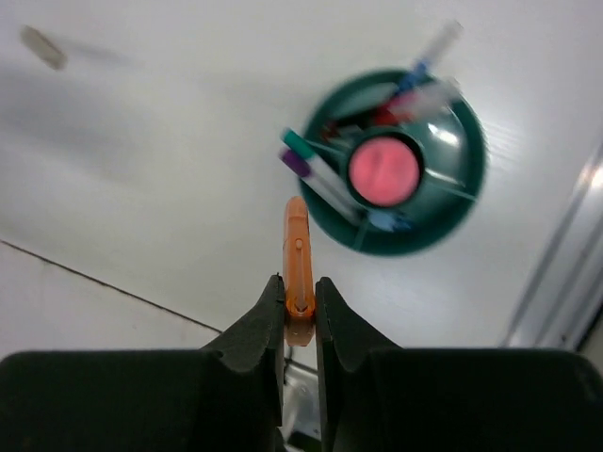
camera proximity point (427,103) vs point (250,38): point (427,103)
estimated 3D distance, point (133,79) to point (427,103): 14 in
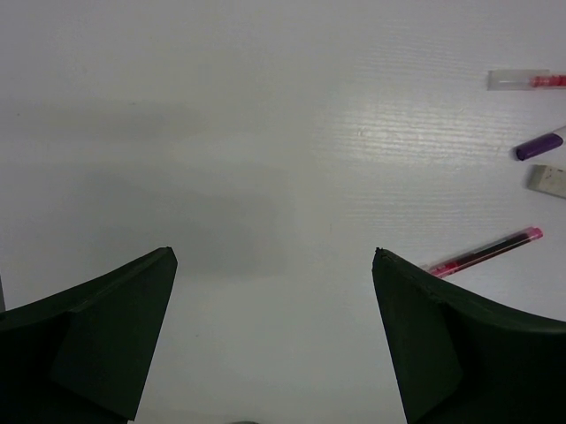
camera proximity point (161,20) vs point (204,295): point (161,20)
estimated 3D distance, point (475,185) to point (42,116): 14 in
